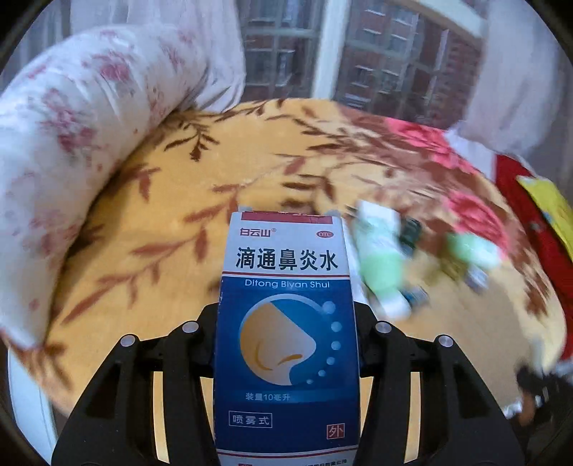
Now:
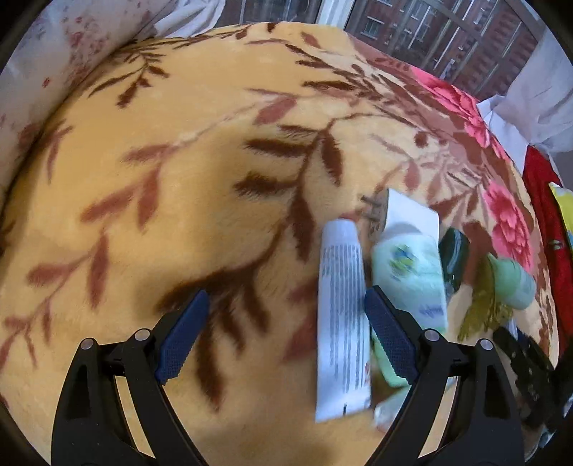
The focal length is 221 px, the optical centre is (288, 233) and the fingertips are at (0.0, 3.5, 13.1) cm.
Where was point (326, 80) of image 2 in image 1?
[322, 144]
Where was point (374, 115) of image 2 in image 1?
[355, 163]
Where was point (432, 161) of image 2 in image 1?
[397, 185]
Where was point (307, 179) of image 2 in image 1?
[317, 201]
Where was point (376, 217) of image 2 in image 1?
[356, 215]
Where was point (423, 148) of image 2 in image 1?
[391, 178]
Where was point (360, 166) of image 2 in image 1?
[346, 192]
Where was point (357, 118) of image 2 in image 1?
[344, 166]
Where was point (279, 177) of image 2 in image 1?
[302, 200]
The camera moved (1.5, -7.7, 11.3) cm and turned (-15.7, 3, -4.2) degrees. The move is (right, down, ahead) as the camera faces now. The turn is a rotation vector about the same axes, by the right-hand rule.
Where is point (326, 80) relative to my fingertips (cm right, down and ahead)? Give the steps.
Match in image 1: (322, 144)
Lens distortion: too large to triangulate
Depth ≈ 22.0 cm
Right of the camera ≈ 4.6 cm
Down from the camera ≈ -18.6 cm
Offset = (right, down, depth) − fingertips = (4.6, -18.6, 22.0) − (0.0, 3.5, 13.1) = (4.6, -22.1, 8.9) cm
Between the fingers? no
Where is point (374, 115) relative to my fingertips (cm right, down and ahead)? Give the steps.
Match in image 1: (355, 163)
Lens distortion: too large to triangulate
Depth ≈ 20.9 cm
Right of the camera ≈ 9.6 cm
Down from the camera ≈ -13.2 cm
Offset = (right, down, depth) − fingertips = (9.6, -13.2, 20.9) − (0.0, 3.5, 13.1) = (9.6, -16.7, 7.8) cm
Between the fingers? no
